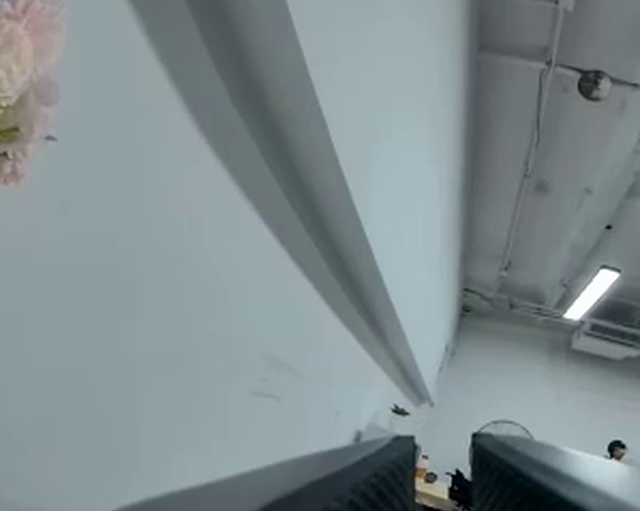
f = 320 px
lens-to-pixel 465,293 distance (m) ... 4.42
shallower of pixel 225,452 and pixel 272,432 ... pixel 225,452
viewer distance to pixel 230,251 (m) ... 0.76
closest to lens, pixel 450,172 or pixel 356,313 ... pixel 356,313
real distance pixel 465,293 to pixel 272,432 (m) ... 4.08
